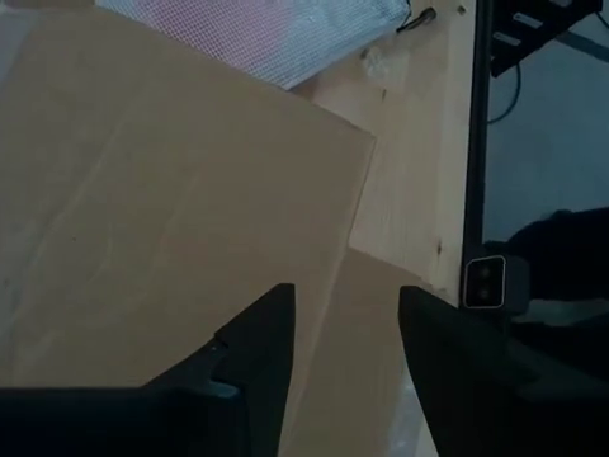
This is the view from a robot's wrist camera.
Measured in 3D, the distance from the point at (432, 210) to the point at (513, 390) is 33.4 centimeters.
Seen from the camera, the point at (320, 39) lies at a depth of 36.2 centimeters.
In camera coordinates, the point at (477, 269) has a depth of 35.6 centimeters.
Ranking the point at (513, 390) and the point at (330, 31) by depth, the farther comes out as the point at (330, 31).
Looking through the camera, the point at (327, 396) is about 31.4 centimeters away.
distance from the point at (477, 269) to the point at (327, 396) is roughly 16.8 centimeters
